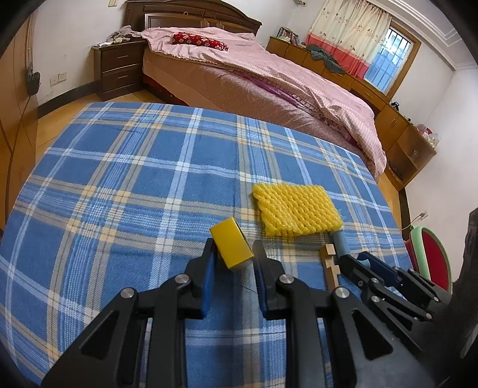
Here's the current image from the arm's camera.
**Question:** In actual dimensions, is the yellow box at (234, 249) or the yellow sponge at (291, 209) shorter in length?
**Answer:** the yellow box

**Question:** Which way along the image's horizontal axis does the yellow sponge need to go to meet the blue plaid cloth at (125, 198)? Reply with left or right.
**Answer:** left

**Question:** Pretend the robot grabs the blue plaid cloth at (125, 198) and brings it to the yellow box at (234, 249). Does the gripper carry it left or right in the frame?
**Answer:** right

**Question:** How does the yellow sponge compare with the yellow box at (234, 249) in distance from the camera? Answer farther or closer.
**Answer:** farther

